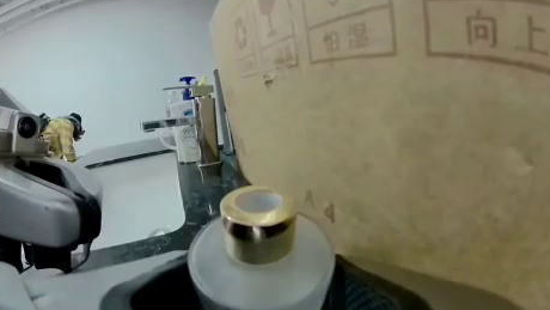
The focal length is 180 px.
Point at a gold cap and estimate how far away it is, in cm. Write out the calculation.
Location: (257, 216)
Edges: (222, 225), (294, 225)
Apparent size = 294 - 222 = 72 px
Physical size ≈ 2.7 cm
Distance = focal length · physical size / apparent size = 180 · 2.7 / 72 = 6.8 cm
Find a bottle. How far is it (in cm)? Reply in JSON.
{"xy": [261, 265], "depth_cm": 6.7}
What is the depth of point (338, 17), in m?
0.065
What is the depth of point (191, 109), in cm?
38.4
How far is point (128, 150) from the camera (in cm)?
59.2
